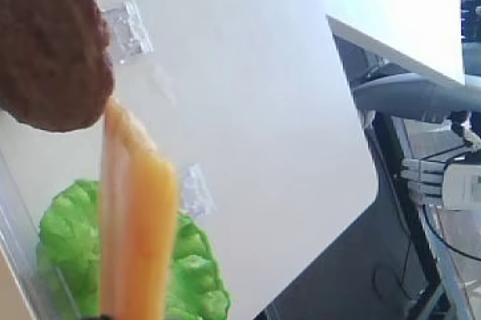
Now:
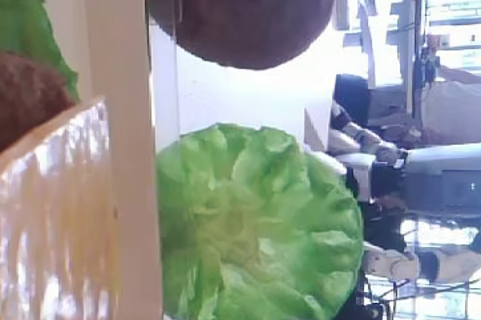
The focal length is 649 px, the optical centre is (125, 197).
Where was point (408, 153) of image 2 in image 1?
out of view
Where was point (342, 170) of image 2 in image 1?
out of view
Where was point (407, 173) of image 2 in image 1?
out of view
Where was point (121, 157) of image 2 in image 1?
out of view
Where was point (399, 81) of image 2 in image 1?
out of view
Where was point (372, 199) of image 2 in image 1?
out of view
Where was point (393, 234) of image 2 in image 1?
out of view
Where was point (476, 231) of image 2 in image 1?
out of view
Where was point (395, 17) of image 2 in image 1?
out of view
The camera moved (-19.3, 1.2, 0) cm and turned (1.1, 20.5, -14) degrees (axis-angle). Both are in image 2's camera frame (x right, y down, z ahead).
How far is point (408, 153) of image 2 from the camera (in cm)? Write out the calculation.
Match in image 1: out of view, so can't triangulate
Estimated depth ≈ 150.8 cm
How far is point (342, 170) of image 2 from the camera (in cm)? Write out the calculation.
Match in image 1: out of view, so can't triangulate
Estimated depth ≈ 144.7 cm
